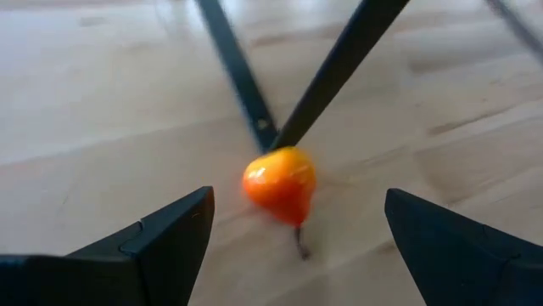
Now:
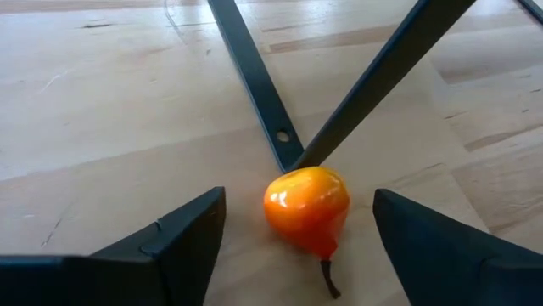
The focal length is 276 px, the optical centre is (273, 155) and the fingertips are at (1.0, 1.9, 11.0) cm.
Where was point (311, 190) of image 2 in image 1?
[283, 168]
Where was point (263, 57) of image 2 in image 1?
[247, 51]
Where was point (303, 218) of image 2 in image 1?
[276, 191]
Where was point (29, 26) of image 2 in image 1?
[28, 22]
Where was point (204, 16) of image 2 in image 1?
[191, 14]
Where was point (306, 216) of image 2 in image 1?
[279, 190]
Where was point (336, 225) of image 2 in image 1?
[305, 197]
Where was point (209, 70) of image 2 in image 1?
[198, 64]
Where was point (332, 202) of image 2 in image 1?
[301, 178]
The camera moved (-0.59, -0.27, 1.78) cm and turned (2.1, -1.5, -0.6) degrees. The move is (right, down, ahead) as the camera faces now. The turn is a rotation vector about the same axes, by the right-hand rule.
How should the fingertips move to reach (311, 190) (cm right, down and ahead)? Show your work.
Match in image 1: (283, 168)
Lens distortion: small
Without the rotation = (283, 168) rotated by (-2.1, 1.5, 0.6) degrees = (290, 178)
Disparity in x = 290 − 311 = -21 px
Pixels from centre = 290 − 273 = 17 px
Depth = (focal length × move right − pixels from centre × move ahead) ÷ disparity = (276 × (-0.59) − 17 × 1.78) ÷ (-21) = (-162.84 − 30.26) ÷ (-21) = -193.1 ÷ (-21) = 9.2 cm
Right of the camera = (x − centre x) × depth ÷ focal length = (311 − 273) × 9.2 ÷ 276 = 1.3 cm
Down from the camera = (y − centre y) × depth ÷ focal length = (190 − 155) × 9.2 ÷ 276 = 1.2 cm
From the fingertips = (right, down, depth) − fingertips = (1.3, 1.2, 9.2) − (1.0, 1.9, 11.0) = (0.3, -0.7, -1.8) cm
Would the fingertips close on that exact spot? maybe
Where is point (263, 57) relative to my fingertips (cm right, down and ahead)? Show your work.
Match in image 1: (247, 51)
Lens distortion: small
Without the rotation = (247, 51) rotated by (-2.1, 1.5, 0.6) degrees = (256, 62)
Disparity in x = 256 − 263 = -7 px, too small to triangulate
Depth ≈ 15.4 cm
Right of the camera = (x − centre x) × depth ÷ focal length = (263 − 273) × 15.4 ÷ 276 = -0.6 cm
Down from the camera = (y − centre y) × depth ÷ focal length = (57 − 155) × 15.4 ÷ 276 = -5.5 cm
From the fingertips = (right, down, depth) − fingertips = (-0.6, -5.5, 15.4) − (1.0, 1.9, 11.0) = (-1.6, -7.4, 4.4) cm
Would the fingertips close on that exact spot? no
